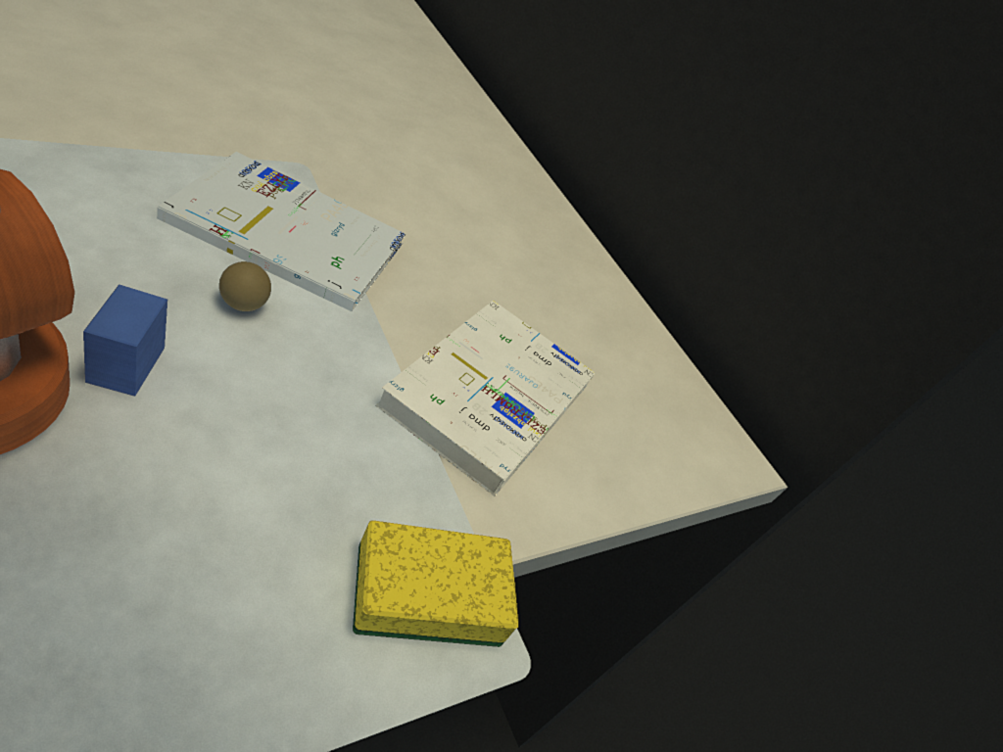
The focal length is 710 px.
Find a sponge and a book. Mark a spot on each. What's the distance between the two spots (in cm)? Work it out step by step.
Sponge: at (434, 586), depth: about 44.0 cm
Book: at (284, 228), depth: about 65.0 cm
Difference in the image plane: about 30.8 cm
Depth difference = 65.0 - 44.0 = 21.0 cm
Distance = sqrt(difference in the image plane^2 + depth difference^2) = sqrt(30.8^2 + 21.0^2) = 37.3 cm
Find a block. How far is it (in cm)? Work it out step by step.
Location: (124, 340)
Edge pixels: (109, 388), (138, 291)
Size in the image = sqrt((138 - 109)^2 + (388 - 291)^2) = 101 px
True size: about 6.9 cm
Depth = focal length * true size / size in the image = 710 * 6.9 / 101 = 48.5 cm
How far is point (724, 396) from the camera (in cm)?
77.9
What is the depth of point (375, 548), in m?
0.442
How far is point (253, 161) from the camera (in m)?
0.704
